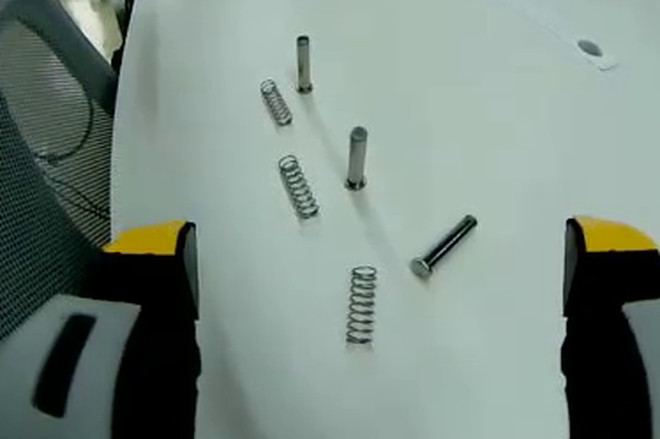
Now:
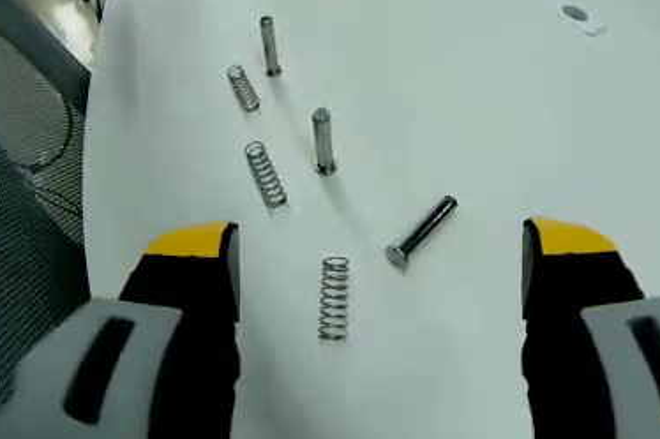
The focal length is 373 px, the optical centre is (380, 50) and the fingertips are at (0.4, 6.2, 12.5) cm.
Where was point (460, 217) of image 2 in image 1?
[479, 235]
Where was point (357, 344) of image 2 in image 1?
[380, 350]
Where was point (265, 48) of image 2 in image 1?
[299, 66]
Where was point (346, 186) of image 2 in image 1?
[374, 201]
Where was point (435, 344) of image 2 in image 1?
[453, 351]
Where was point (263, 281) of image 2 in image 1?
[292, 287]
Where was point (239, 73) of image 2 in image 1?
[271, 88]
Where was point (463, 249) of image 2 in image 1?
[482, 265]
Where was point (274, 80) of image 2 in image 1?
[305, 96]
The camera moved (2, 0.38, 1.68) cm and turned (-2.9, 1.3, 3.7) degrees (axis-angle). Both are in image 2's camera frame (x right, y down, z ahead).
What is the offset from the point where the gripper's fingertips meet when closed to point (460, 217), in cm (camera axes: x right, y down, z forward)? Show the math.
In image 1: (479, 235)
Lens distortion: too large to triangulate
Depth by eye: about 22.9 cm
Right of the camera: about 5.3 cm
Down from the camera: about 11.3 cm
Offset = (right, down, depth) - fingertips = (5.3, 11.3, 22.9) - (0.4, 6.2, 12.5) = (4.9, 5.1, 10.4) cm
Between the fingers? no
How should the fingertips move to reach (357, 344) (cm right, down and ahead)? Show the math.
In image 1: (380, 350)
Lens distortion: too large to triangulate
Depth by eye: about 15.7 cm
Right of the camera: about -1.3 cm
Down from the camera: about 16.2 cm
Offset = (right, down, depth) - fingertips = (-1.3, 16.2, 15.7) - (0.4, 6.2, 12.5) = (-1.7, 10.0, 3.2) cm
Between the fingers? no
